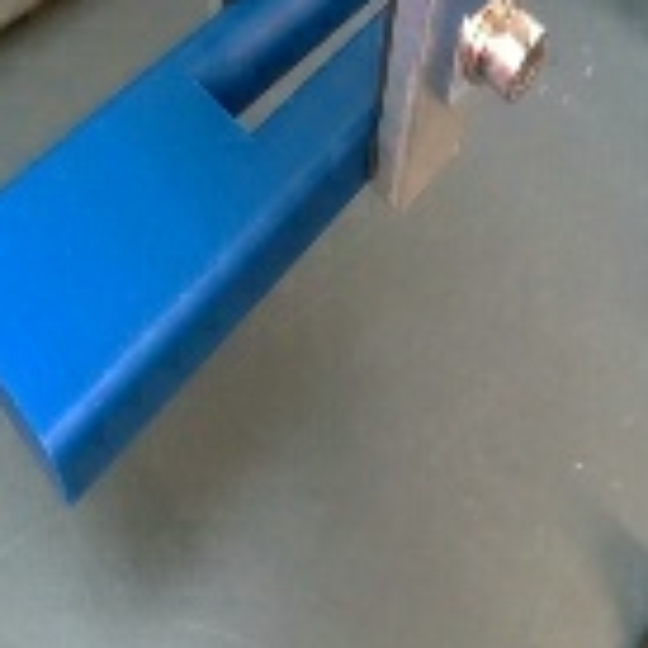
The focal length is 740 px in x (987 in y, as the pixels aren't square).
Now find how far the spot at (248, 333) is from the spot at (191, 470).
[1] 1.9 cm [2] 7.4 cm [3] 3.0 cm [4] 4.7 cm
-> 3
What's the z-distance of the spot at (248, 333) from the camera?
[1] 18.4 cm [2] 30.3 cm
-> 1
The spot at (234, 139) to the spot at (295, 295), how far?
[1] 1.9 cm [2] 3.5 cm [3] 6.6 cm
-> 3
